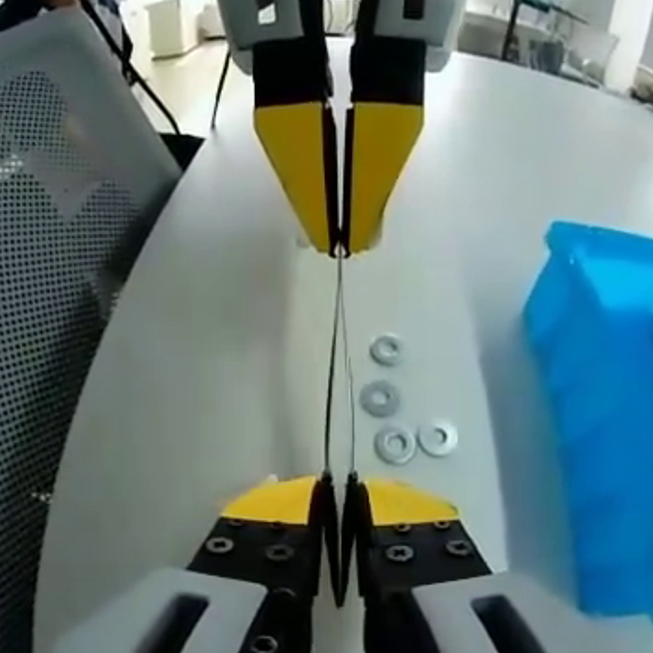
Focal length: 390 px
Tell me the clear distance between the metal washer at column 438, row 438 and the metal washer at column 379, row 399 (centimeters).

~1.2 centimeters.

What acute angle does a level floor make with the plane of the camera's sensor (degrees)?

~37°.

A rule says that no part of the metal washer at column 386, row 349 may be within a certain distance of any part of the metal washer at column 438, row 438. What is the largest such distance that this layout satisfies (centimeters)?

~3.0 centimeters.

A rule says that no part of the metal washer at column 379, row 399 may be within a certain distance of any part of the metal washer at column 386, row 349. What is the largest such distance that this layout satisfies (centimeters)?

~0.9 centimeters.

